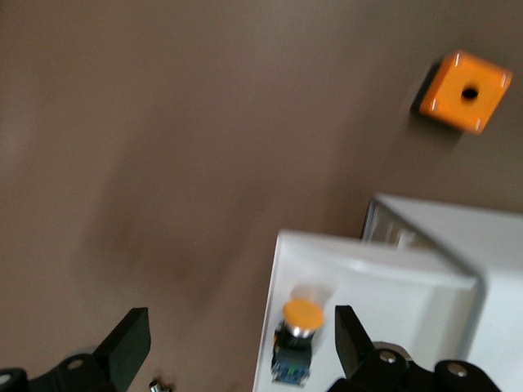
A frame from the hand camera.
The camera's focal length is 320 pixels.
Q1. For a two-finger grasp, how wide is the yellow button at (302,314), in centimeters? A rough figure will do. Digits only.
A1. 4

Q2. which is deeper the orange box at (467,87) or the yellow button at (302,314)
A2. orange box

